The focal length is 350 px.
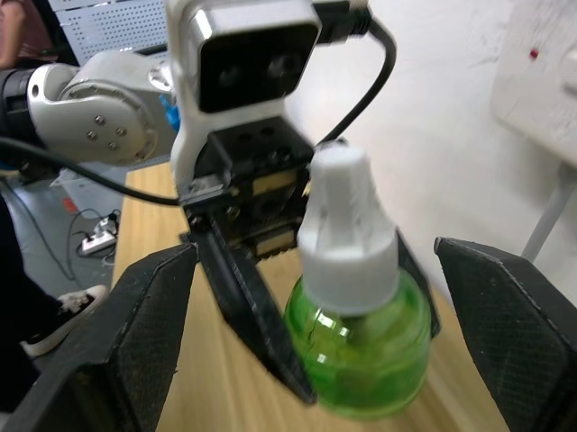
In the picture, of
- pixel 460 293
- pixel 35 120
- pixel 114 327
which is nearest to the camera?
pixel 114 327

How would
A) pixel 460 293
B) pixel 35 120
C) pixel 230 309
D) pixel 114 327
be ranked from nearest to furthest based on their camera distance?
pixel 114 327
pixel 460 293
pixel 230 309
pixel 35 120

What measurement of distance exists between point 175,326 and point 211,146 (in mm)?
82

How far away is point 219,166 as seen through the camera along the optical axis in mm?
139

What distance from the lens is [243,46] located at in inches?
4.57

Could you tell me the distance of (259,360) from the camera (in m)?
0.102

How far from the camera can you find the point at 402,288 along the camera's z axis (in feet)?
0.341

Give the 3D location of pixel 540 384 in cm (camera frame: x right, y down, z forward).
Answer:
(4.6, 3.1, 6.3)

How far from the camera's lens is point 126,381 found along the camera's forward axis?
0.060 m

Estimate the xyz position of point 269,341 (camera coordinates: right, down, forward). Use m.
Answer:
(-0.005, 0.036, 0.100)

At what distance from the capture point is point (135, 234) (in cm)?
40.3

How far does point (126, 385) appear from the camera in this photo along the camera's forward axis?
2.38 inches

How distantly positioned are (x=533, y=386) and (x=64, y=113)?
0.229 metres

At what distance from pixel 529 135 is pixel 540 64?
1.25 inches

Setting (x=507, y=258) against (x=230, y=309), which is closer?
(x=507, y=258)

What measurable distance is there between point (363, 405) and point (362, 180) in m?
0.070

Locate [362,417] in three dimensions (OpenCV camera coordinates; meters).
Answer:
(0.024, 0.064, 0.110)

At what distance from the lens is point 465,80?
240mm

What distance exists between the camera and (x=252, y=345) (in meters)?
0.104

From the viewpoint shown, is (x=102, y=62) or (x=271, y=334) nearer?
(x=271, y=334)

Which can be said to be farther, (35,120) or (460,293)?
(35,120)

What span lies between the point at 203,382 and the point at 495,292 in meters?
0.227

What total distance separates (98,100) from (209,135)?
89 millimetres
